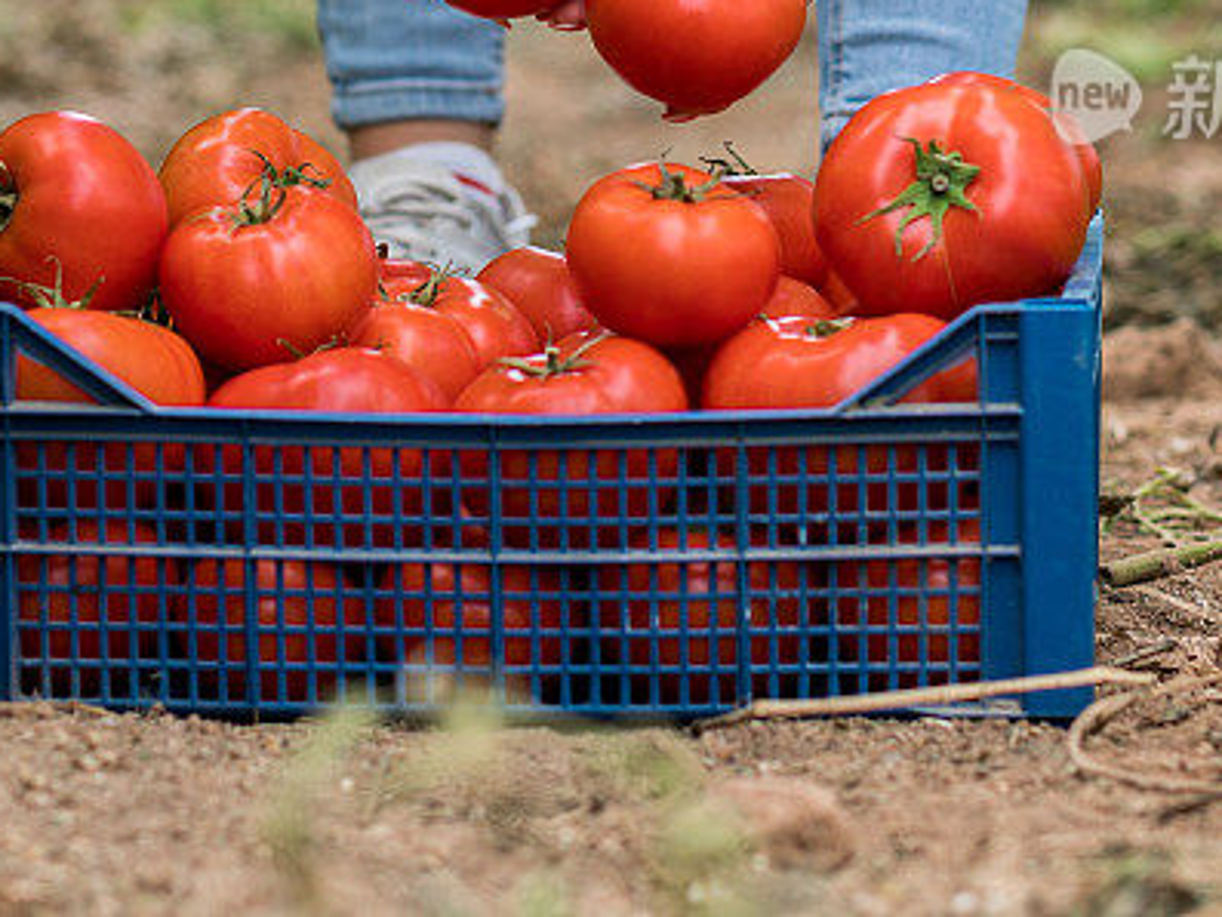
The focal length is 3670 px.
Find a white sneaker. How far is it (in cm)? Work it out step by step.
Position in the image: (441, 204)
Edge pixels: (349, 176), (534, 232)
Size in pixels = √((534 - 349)² + (232 - 176)²) = 193 px
Real size ≈ 8.5 cm
Distance = focal length · real size / size in pixels = 3670 · 8.5 / 193 = 161.6 cm
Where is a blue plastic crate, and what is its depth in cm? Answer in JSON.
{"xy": [497, 533], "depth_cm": 125.6}
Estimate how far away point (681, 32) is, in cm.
131.5
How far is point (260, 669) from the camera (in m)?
1.276
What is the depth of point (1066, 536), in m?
1.252
